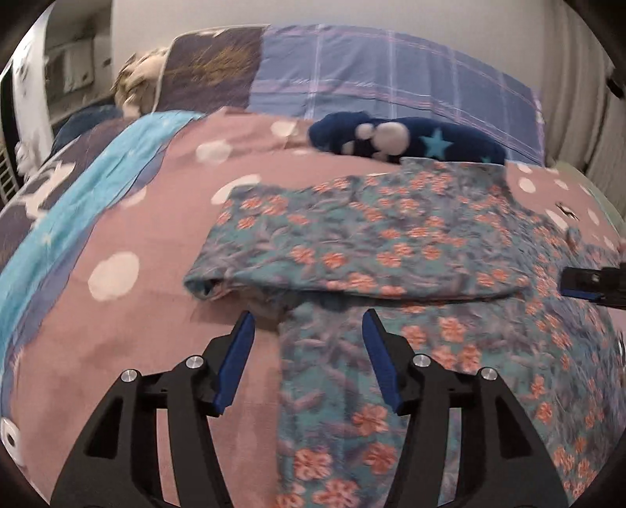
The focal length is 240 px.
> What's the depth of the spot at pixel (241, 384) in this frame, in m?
roughly 0.125 m
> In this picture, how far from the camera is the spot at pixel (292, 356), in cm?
roughly 12.8 cm
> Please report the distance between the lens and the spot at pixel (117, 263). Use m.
roughly 0.204 m
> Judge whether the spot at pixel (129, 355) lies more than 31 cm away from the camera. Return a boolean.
false
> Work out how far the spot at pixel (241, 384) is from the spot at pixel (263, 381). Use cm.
roughly 1.4 cm
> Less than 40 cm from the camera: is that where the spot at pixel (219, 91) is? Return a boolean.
false
